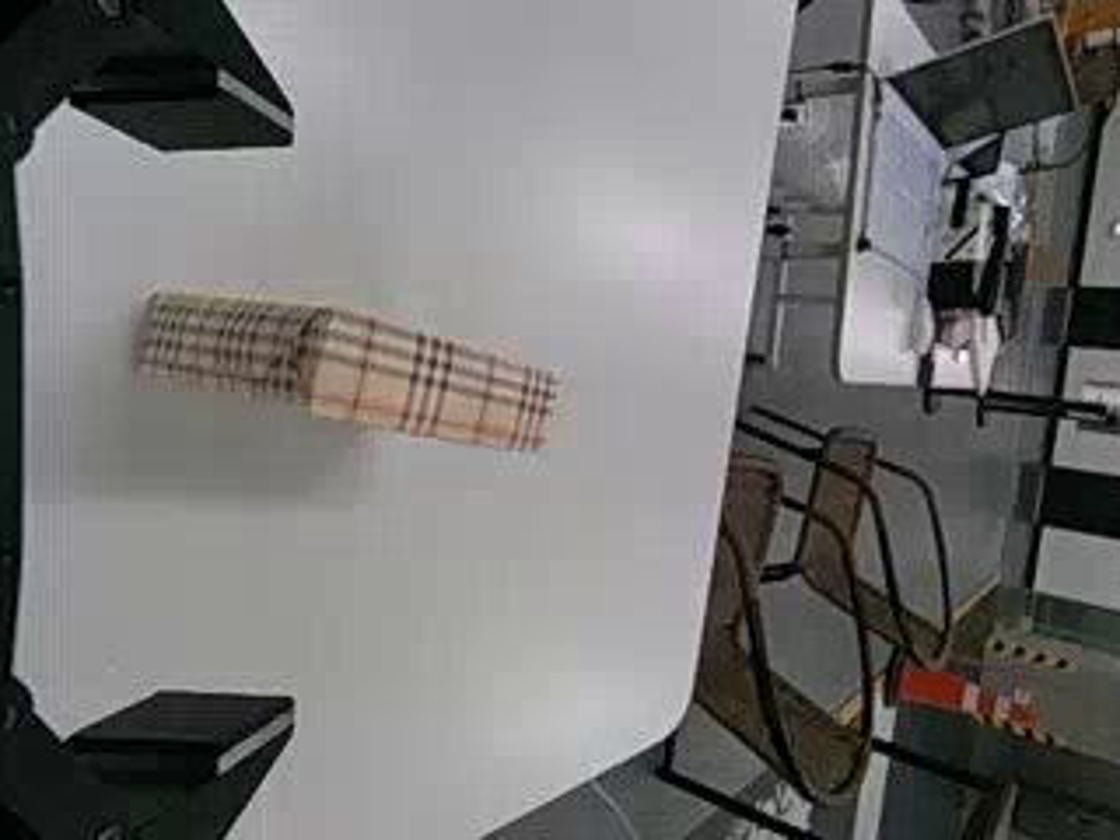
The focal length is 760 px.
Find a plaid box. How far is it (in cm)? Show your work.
Location: (432, 386)
Endpoints: (141, 318), (553, 415)
Size in the image = √((553 − 141)² + (415 − 318)²) = 423 px
Real size ≈ 14.6 cm
Distance from the camera = focal length × real size ÷ size in the image = 760 × 14.6 ÷ 423 = 26.2 cm
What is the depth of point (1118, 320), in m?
9.217
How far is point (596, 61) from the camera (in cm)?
44.4
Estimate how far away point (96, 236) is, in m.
0.249
